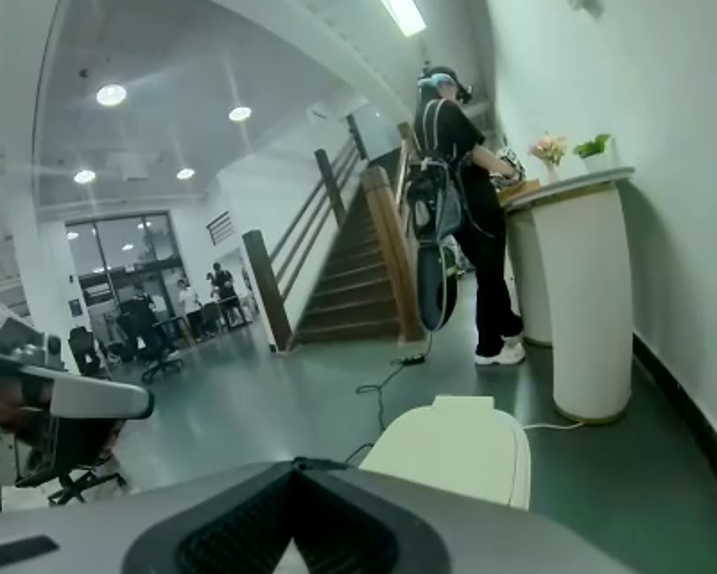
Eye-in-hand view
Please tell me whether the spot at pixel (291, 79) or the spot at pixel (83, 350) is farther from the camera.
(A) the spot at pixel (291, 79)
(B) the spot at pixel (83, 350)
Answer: A
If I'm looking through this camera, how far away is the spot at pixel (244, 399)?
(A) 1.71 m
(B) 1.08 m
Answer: A
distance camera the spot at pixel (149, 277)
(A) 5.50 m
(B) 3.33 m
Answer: A
